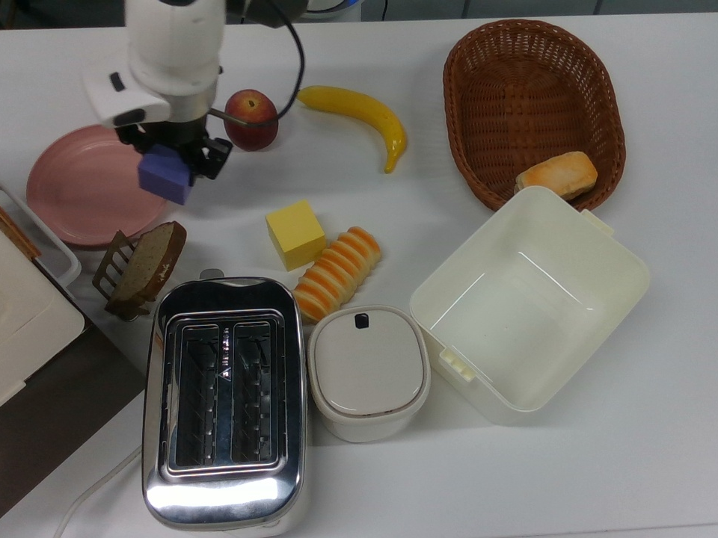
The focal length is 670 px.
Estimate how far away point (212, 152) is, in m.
0.78
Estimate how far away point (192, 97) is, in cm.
65.4
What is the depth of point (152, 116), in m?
0.66
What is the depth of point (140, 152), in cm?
83.0
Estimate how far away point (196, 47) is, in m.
0.59
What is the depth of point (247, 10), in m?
0.65
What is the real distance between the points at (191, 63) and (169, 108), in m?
0.08
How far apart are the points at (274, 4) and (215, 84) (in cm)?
9.8
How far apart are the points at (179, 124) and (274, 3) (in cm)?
16.1
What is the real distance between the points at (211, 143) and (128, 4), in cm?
22.5
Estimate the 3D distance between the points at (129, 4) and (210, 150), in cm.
23.5
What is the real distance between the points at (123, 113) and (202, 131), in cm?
11.4
